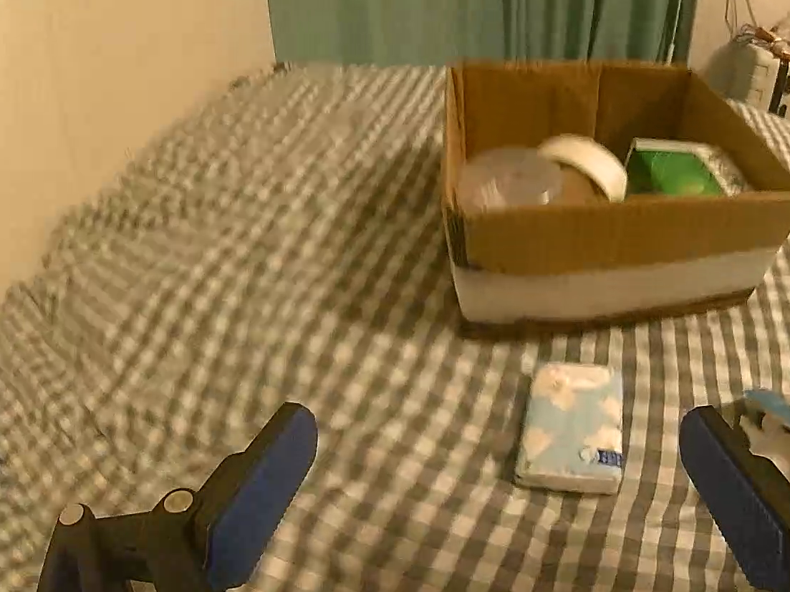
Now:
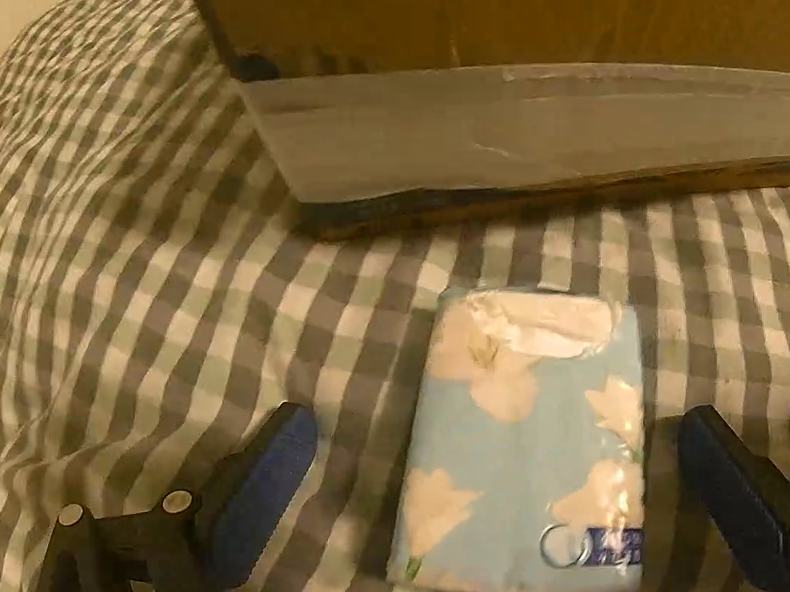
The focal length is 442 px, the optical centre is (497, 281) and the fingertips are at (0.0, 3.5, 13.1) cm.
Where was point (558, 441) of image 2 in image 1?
[585, 418]
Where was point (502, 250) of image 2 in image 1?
[561, 347]
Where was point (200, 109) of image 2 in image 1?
[387, 256]
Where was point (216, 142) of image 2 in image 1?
[403, 279]
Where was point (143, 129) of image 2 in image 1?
[345, 261]
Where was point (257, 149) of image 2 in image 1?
[430, 287]
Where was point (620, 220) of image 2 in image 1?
[620, 333]
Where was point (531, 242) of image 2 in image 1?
[575, 344]
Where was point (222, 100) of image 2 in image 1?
[401, 252]
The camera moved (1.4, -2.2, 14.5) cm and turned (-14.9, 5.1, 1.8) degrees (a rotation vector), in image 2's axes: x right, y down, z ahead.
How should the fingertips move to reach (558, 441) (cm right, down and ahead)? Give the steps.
Match in image 1: (585, 418)
Lens distortion: small
With the camera's turn undone = (585, 418) rotated by (14.9, -5.1, -1.8) degrees = (544, 296)
Parallax in y = 296 - 441 = -145 px
Pixels from centre = 296 - 281 = 15 px
Depth = (focal length * move down - pixels from centre * move ahead) / parallax = (442 * (-2.2) - 15 * 14.5) / (-145) = (-972.4 - 217.5) / (-145) = -1189.9 / (-145) = 8.2 cm
Right of the camera = (x - centre x) * depth / focal length = (558 - 497) * 8.2 / 442 = 1.1 cm
Down from the camera = (y - centre y) * depth / focal length = (441 - 281) * 8.2 / 442 = 3.0 cm
Offset = (right, down, depth) - fingertips = (1.1, 3.0, 8.2) - (0.0, 3.5, 13.1) = (1.1, -0.5, -4.9) cm
Between the fingers? maybe
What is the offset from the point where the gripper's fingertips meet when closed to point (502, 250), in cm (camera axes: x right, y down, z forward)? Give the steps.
Match in image 1: (561, 347)
Lens distortion: too large to triangulate
Estimated depth: about 13.6 cm
Right of the camera = (x - centre x) * depth / focal length = (502 - 497) * 13.6 / 442 = 0.2 cm
Down from the camera = (y - centre y) * depth / focal length = (250 - 281) * 13.6 / 442 = -1.0 cm
Offset = (right, down, depth) - fingertips = (0.2, -1.0, 13.6) - (0.0, 3.5, 13.1) = (0.2, -4.5, 0.5) cm
Between the fingers? no
